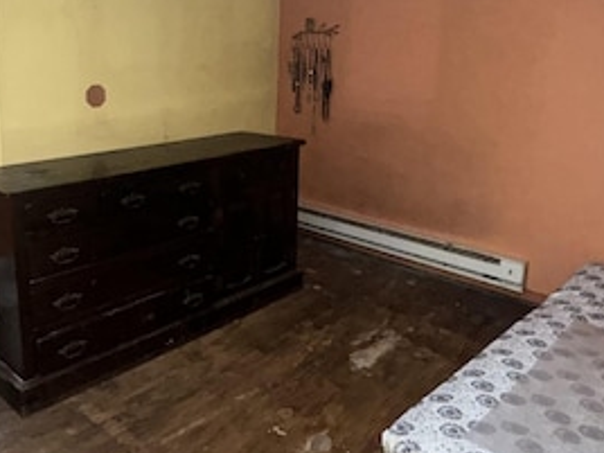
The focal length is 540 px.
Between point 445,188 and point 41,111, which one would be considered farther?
point 445,188

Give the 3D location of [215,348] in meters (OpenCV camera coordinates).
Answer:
(-0.46, 0.58, 2.73)

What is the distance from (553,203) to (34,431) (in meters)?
2.83

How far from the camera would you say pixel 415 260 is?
3.76 m

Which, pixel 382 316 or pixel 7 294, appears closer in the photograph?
pixel 7 294

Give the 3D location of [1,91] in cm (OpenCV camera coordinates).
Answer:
(-154, -69, 250)

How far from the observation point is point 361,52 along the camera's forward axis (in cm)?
371

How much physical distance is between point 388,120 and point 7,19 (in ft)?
7.95

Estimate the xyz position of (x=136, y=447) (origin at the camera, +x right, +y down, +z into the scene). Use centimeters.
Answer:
(-64, 81, 207)

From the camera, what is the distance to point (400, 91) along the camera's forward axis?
11.9 ft

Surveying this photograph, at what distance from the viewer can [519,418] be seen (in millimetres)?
1781

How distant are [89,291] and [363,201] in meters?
2.22

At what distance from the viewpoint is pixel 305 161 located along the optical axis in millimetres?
4264

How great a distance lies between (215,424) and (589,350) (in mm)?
1403

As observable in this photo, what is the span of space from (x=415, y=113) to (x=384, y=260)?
1020 mm

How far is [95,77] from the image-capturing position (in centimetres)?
290

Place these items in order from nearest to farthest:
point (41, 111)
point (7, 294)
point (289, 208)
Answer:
point (7, 294), point (41, 111), point (289, 208)

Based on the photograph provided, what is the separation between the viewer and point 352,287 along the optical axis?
3.49 metres

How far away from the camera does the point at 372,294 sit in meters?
3.42

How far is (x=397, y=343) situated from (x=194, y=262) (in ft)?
3.60

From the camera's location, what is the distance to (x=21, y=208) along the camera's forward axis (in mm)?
1975

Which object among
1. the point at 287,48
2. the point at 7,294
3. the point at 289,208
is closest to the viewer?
the point at 7,294

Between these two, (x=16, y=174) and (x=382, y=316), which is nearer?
(x=16, y=174)
